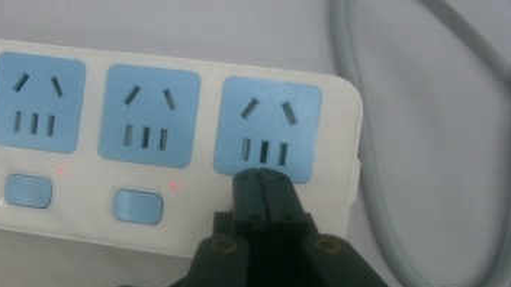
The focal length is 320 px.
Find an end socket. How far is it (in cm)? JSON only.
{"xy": [269, 126], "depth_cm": 10.9}
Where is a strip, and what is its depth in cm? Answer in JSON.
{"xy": [328, 210], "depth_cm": 10.9}
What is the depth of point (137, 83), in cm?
11.2
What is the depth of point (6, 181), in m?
0.116
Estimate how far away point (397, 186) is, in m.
0.135
